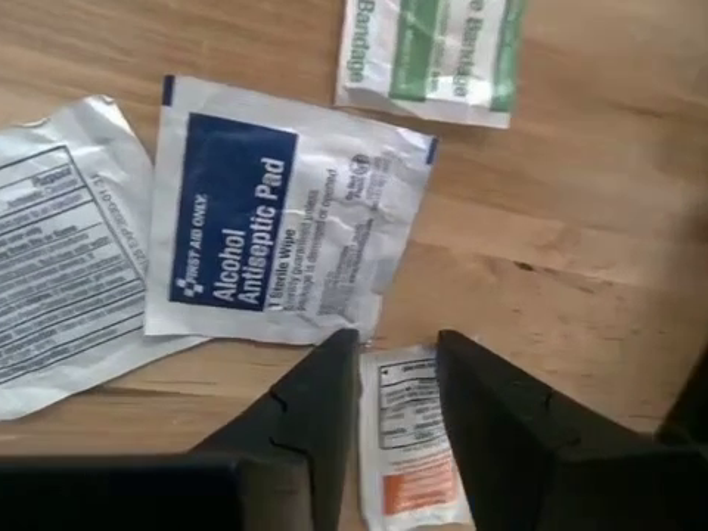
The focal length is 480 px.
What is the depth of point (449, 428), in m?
0.10
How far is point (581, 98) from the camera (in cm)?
9.6
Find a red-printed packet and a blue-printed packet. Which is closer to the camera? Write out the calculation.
Red-printed packet: pixel (412, 487), depth ≈ 12.8 cm
Blue-printed packet: pixel (291, 179), depth ≈ 8.8 cm
Depths: 8.8 < 12.8
Answer: blue-printed packet
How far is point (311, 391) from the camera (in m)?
0.07
